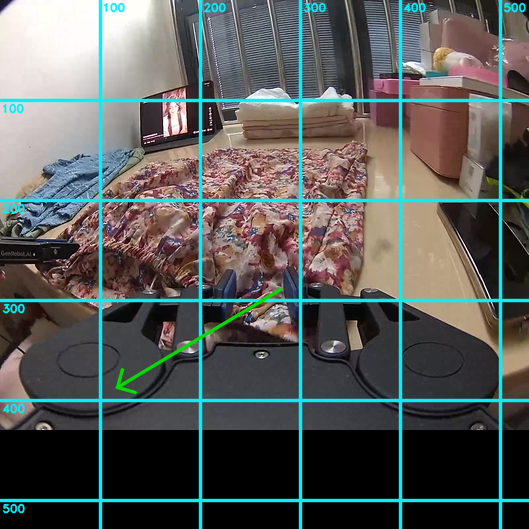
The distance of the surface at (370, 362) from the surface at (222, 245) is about 5.5 inches.
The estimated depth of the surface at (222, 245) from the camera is 6.9 inches.
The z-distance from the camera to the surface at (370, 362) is 1.8 inches.
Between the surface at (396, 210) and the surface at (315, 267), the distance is 5.6 inches.
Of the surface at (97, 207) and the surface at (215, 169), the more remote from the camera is the surface at (215, 169).
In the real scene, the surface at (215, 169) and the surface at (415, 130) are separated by 14.3 inches, point to point.
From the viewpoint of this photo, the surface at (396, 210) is 9.2 inches away.
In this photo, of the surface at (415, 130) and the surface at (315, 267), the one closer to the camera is the surface at (315, 267).
